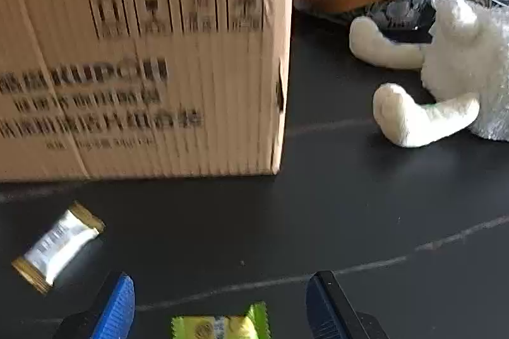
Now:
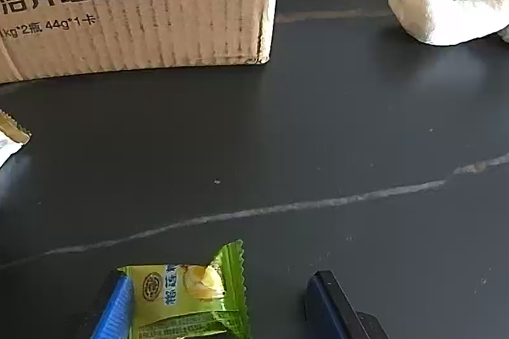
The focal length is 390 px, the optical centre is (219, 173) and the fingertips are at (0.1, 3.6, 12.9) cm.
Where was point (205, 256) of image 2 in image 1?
[242, 310]
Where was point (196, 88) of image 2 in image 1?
[224, 191]
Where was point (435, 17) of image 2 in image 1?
[408, 126]
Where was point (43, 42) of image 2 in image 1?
[110, 154]
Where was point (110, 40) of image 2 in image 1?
[162, 156]
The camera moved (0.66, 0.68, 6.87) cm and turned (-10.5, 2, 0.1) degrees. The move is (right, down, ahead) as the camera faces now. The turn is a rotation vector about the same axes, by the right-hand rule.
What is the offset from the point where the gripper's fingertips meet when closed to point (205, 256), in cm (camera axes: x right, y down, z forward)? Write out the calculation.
Match in image 1: (242, 310)
Lens distortion: too large to triangulate
Depth ≈ 13.5 cm
Right of the camera = (x − centre x) × depth / focal length = (205 − 219) × 13.5 / 390 = -0.5 cm
Down from the camera = (y − centre y) × depth / focal length = (256 − 173) × 13.5 / 390 = 2.9 cm
Offset = (right, down, depth) − fingertips = (-0.5, 2.9, 13.5) − (0.1, 3.6, 12.9) = (-0.6, -0.7, 0.6) cm
Between the fingers? maybe
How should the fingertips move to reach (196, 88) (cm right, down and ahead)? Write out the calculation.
Match in image 1: (224, 191)
Lens distortion: too large to triangulate
Depth ≈ 18.0 cm
Right of the camera = (x − centre x) × depth / focal length = (196 − 219) × 18.0 / 390 = -1.1 cm
Down from the camera = (y − centre y) × depth / focal length = (88 − 173) × 18.0 / 390 = -3.9 cm
Offset = (right, down, depth) − fingertips = (-1.1, -3.9, 18.0) − (0.1, 3.6, 12.9) = (-1.2, -7.5, 5.1) cm
Between the fingers? no
